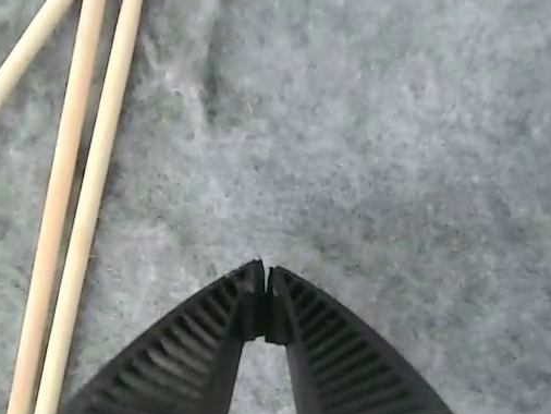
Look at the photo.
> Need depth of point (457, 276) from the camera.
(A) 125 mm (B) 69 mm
A
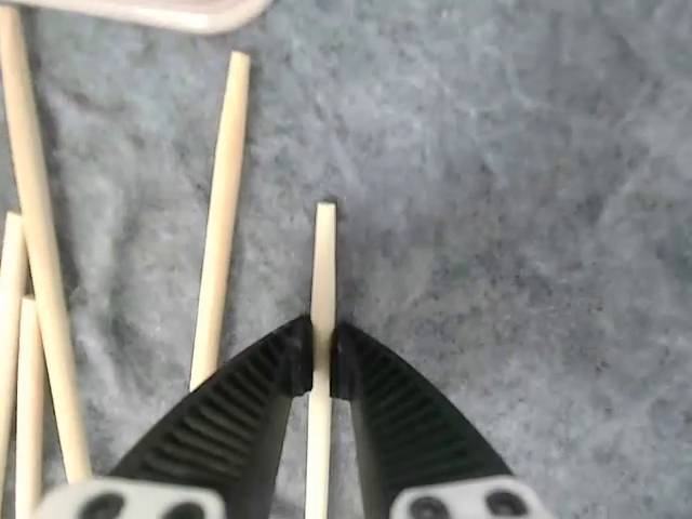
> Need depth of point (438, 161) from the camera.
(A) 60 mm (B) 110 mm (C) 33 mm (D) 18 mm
B
